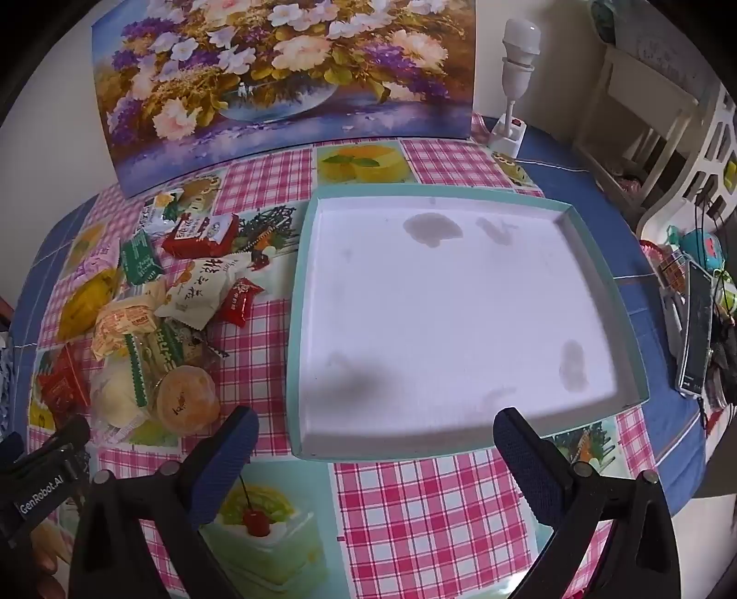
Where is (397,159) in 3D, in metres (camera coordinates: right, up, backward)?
(0.031, 0.215, -0.324)

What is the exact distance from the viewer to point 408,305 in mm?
226

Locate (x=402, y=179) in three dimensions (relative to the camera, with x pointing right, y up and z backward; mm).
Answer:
(34, 172, -302)

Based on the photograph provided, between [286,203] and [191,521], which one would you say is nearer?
[191,521]

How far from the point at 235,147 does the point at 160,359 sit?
1.096 feet

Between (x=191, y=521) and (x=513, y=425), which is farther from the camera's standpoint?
(x=513, y=425)

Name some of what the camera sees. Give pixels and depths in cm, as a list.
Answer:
- checked tablecloth [415, 507]: 16.0 cm
- teal-rimmed tray [300, 286]: 20.7 cm
- round jelly cup [187, 399]: 15.6 cm

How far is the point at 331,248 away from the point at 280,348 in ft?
0.336

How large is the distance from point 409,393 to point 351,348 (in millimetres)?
54

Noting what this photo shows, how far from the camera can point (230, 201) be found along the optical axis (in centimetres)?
29.3

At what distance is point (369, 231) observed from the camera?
0.260 meters

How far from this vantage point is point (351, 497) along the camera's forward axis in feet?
0.537

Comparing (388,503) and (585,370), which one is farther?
(585,370)

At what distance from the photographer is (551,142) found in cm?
39.7

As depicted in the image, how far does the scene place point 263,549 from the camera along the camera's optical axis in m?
0.142

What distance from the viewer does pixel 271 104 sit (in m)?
0.288

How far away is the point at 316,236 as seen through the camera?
253mm

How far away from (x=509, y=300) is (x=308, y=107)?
1.179ft
